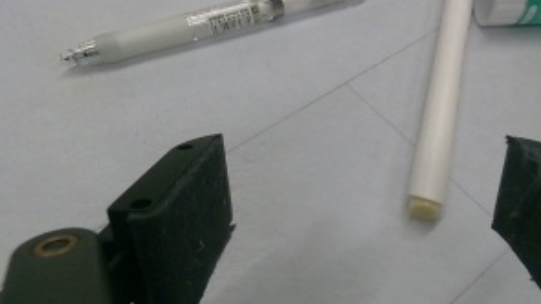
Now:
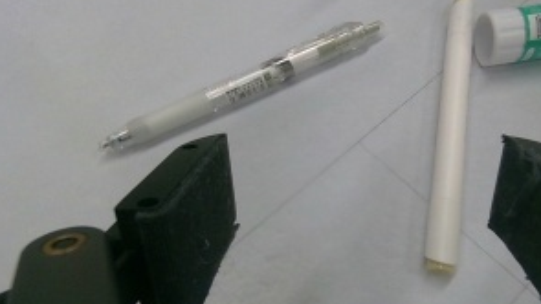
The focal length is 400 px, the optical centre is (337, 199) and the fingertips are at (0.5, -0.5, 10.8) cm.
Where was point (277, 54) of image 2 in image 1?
out of view
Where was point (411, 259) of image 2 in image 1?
[393, 201]
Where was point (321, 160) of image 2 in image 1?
[304, 97]
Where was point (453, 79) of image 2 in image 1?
[450, 36]
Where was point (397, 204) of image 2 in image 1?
[381, 145]
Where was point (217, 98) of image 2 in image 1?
[199, 26]
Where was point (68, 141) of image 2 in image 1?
[27, 53]
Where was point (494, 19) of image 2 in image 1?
out of view
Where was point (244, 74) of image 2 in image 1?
[231, 4]
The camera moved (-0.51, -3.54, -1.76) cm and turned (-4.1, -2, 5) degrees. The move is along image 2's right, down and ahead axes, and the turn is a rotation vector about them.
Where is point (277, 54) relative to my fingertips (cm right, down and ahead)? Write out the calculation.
Match in image 1: out of view, so can't triangulate
Depth by eye ≈ 19.5 cm
Right of the camera = (x - centre x) × depth / focal length = (277 - 337) × 19.5 / 400 = -2.9 cm
Down from the camera = (y - centre y) × depth / focal length = (54 - 199) × 19.5 / 400 = -7.1 cm
Offset = (right, down, depth) - fingertips = (-2.9, -7.1, 19.5) - (0.5, -0.5, 10.8) = (-3.4, -6.6, 8.7) cm
Would closing now pinch that exact spot? no
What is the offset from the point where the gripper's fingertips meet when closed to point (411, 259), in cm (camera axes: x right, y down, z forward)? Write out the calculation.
Match in image 1: (393, 201)
Lens distortion: small
Without the rotation = (393, 201) rotated by (4.1, 2, -5) degrees = (406, 167)
Shift in y = 167 - 259 = -92 px
Pixels from centre = 167 - 199 = -32 px
Depth = (focal length × move down - pixels from centre × move ahead) / shift = (400 × (-3.54) - (-32) × (-1.76)) / (-92) = (-1416 - 56.32) / (-92) = -1472.32 / (-92) = 16.0 cm
Right of the camera = (x - centre x) × depth / focal length = (411 - 337) × 16.0 / 400 = 3.0 cm
Down from the camera = (y - centre y) × depth / focal length = (259 - 199) × 16.0 / 400 = 2.4 cm
Offset = (right, down, depth) - fingertips = (3.0, 2.4, 16.0) - (0.5, -0.5, 10.8) = (2.5, 2.9, 5.2) cm
Would closing now pinch that exact spot? no
